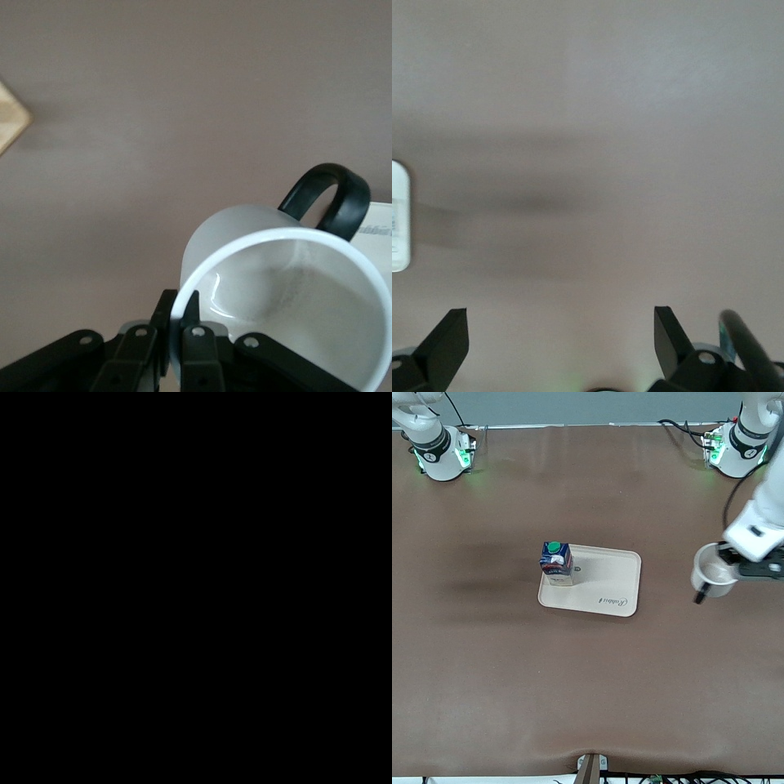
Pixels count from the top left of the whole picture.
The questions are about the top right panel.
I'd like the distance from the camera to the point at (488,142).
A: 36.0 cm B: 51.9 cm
B: 51.9 cm
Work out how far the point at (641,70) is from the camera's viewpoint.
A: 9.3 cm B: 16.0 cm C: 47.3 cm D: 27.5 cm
C: 47.3 cm
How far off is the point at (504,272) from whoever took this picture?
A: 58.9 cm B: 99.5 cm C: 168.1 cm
A: 58.9 cm
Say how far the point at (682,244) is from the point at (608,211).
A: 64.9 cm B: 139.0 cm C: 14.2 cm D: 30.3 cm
C: 14.2 cm
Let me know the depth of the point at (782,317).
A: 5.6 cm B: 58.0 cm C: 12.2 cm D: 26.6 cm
B: 58.0 cm
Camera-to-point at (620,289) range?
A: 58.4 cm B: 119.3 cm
A: 58.4 cm
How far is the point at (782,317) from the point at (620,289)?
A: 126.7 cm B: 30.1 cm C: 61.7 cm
B: 30.1 cm
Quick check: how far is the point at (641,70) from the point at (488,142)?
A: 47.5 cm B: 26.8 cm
B: 26.8 cm
